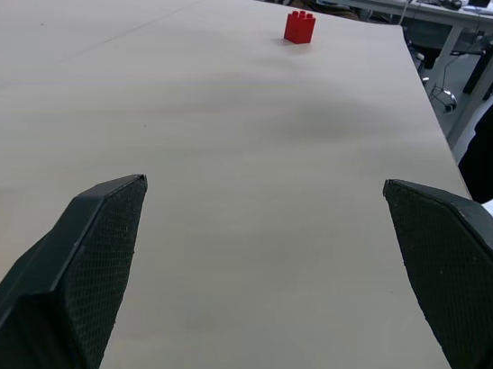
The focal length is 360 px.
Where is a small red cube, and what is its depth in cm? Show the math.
Pixel: (300, 23)
Opposite edges: (296, 43), (303, 11)
Apparent size = √((303 − 296)² + (43 − 11)²) = 33 px
True size ≈ 4.7 cm
Distance = focal length × true size ÷ apparent size = 360 × 4.7 ÷ 33 = 51.3 cm
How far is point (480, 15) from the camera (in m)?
1.047
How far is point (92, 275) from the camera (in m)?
0.066
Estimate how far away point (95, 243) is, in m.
0.067
